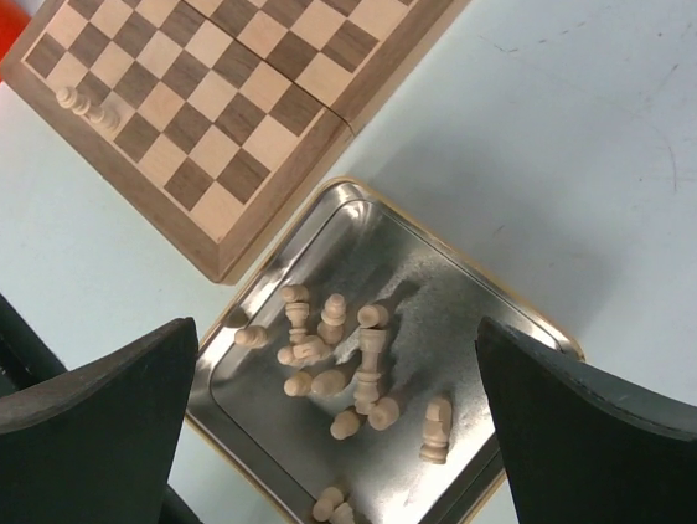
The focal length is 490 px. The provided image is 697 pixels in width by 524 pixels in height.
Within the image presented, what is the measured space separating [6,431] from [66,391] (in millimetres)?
21

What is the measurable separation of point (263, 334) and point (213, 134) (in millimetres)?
148

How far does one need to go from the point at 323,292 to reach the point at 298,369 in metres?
0.056

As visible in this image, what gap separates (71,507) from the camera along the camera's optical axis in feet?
0.259

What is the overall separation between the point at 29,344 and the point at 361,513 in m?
0.305

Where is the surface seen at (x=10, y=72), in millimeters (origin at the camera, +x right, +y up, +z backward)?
(-286, 160, -404)

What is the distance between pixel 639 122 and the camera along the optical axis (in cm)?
31.3

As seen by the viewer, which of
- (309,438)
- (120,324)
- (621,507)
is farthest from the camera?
(120,324)

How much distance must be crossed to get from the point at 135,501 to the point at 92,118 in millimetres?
328

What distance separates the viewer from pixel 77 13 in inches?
15.60

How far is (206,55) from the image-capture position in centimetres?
36.2

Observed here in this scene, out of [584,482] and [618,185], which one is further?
[618,185]

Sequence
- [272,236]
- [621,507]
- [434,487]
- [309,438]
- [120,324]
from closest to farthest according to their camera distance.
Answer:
[621,507] < [434,487] < [309,438] < [272,236] < [120,324]

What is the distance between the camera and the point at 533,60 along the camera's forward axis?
33.3cm

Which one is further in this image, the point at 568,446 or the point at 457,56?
the point at 457,56

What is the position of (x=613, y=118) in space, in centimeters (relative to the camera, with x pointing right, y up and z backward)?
(17.1, 9.3, -31.7)

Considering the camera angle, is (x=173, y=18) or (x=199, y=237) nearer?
(x=199, y=237)

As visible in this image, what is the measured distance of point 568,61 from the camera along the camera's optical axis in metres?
0.328

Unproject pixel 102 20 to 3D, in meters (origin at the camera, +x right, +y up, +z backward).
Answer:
(-0.199, 0.195, -0.389)

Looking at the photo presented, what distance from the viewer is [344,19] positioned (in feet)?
1.120

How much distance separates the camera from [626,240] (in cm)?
30.5

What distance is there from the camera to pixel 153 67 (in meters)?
0.371

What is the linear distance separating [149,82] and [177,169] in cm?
7.7
